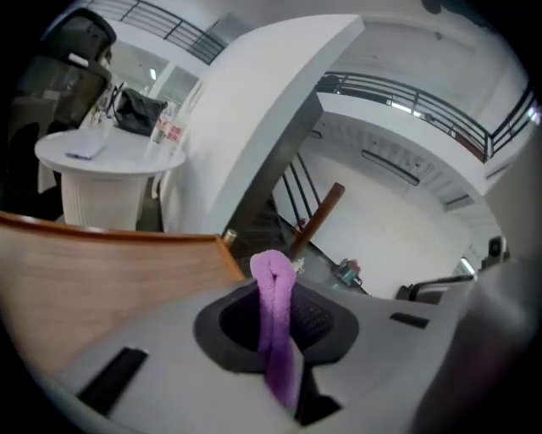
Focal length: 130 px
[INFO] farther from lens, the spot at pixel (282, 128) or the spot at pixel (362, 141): The spot at pixel (362, 141).
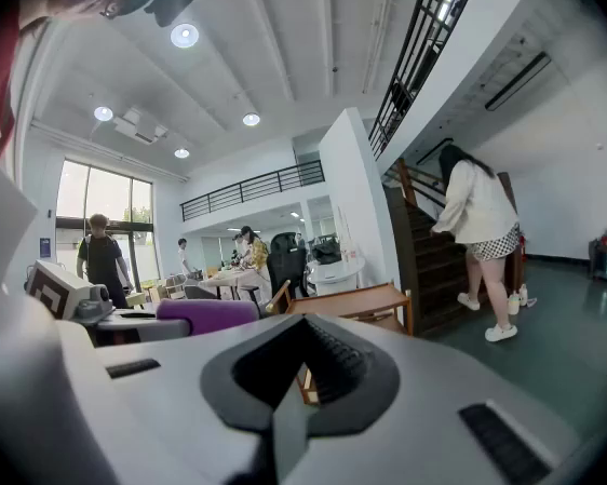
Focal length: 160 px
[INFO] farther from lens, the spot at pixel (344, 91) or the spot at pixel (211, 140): The spot at pixel (211, 140).
